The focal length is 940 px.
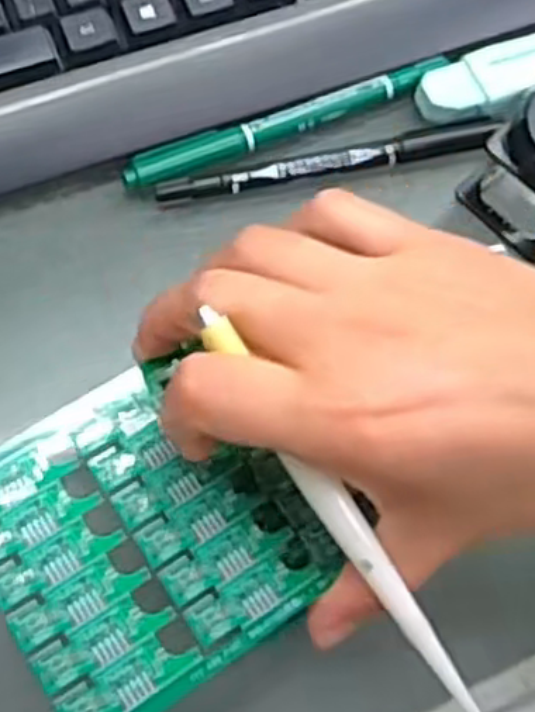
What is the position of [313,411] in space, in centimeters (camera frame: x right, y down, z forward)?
(1.1, 1.3, 24.5)

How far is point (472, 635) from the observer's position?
31.6 cm

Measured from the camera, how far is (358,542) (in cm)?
27.1

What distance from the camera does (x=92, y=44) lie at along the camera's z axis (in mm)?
340

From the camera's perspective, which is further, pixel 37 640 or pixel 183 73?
pixel 183 73

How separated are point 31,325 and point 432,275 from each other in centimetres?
14.4

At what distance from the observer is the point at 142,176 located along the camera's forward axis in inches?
13.55

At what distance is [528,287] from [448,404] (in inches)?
1.71

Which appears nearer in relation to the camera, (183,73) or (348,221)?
(348,221)

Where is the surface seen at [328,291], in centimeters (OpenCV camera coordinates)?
(1.6, -1.8, 26.4)

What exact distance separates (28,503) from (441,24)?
25.0 cm

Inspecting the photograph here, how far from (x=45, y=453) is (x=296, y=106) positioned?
0.556ft

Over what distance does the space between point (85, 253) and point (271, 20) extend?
0.384 ft

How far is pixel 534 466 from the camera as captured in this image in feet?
0.793

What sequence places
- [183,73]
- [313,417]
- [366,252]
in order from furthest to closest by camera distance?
[183,73] > [366,252] > [313,417]

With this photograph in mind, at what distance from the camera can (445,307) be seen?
0.257 m

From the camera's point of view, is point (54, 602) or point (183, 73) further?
point (183, 73)

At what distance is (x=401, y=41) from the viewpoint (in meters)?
0.379

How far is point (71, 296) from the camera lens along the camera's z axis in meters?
0.334

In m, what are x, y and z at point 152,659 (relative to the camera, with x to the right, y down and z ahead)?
(-0.033, 0.085, 0.270)

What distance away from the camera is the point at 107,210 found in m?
0.347

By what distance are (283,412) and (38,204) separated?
0.152 m

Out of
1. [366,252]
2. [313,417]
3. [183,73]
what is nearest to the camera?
[313,417]
